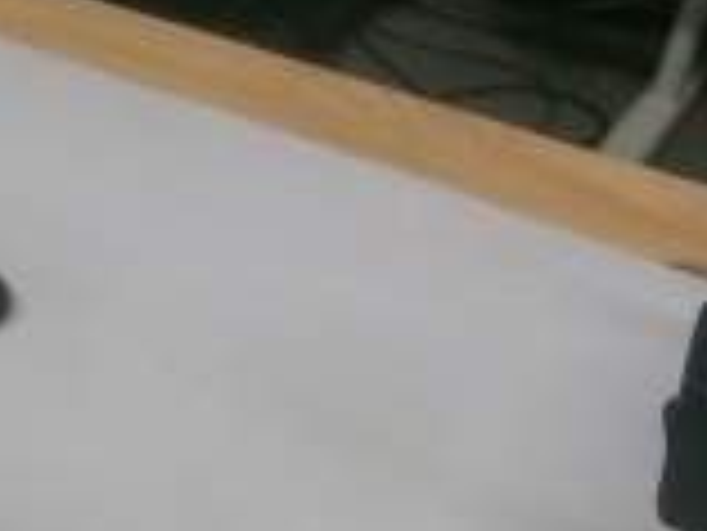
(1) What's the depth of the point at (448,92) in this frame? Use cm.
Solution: 179.8
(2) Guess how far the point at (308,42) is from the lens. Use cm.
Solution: 179.5
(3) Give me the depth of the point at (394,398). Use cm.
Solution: 32.8
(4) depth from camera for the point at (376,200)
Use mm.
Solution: 414
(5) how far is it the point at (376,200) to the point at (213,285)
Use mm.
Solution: 87
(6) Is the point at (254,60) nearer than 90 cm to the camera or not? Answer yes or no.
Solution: yes
